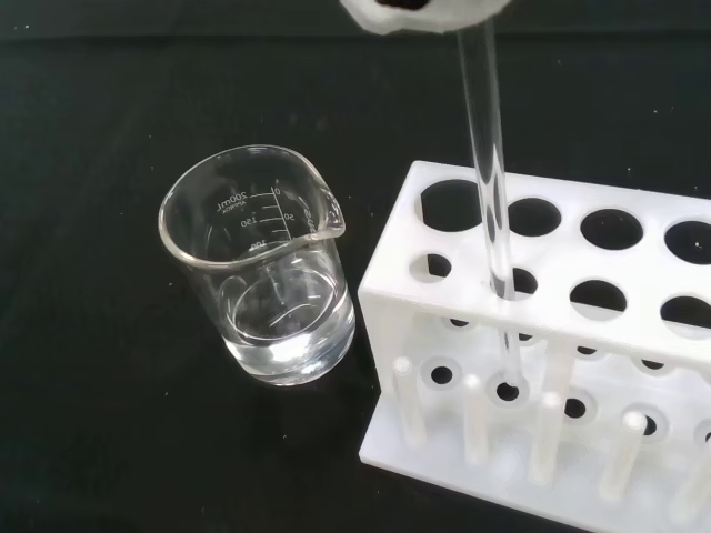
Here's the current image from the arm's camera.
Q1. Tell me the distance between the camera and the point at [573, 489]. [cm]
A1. 27.7 cm

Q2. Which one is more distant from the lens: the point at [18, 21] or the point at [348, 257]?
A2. the point at [18, 21]

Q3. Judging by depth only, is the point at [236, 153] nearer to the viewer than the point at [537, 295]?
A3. no

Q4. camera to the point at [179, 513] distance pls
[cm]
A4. 29.7 cm

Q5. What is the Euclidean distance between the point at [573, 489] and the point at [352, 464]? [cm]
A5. 9.2 cm

